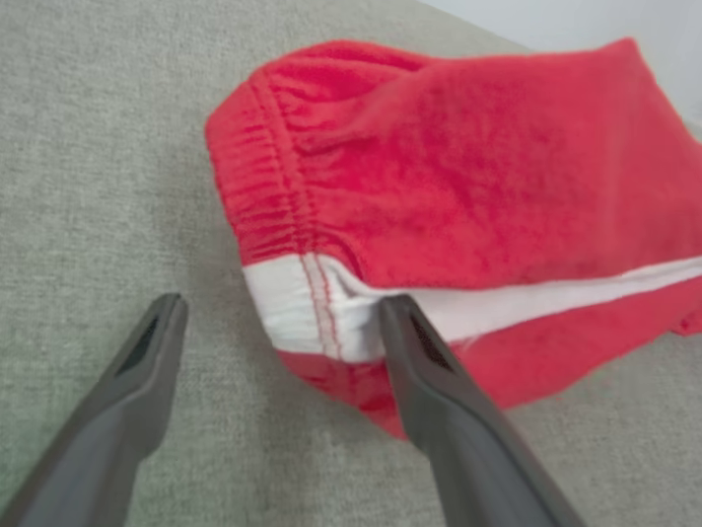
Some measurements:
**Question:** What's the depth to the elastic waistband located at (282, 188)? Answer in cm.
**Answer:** 8.9 centimeters.

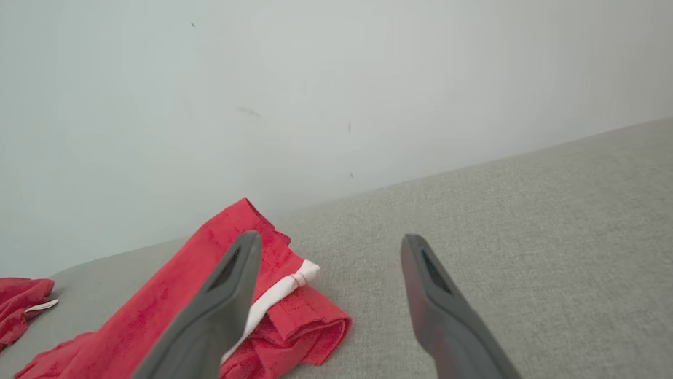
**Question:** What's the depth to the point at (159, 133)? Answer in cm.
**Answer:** 67.8 centimeters.

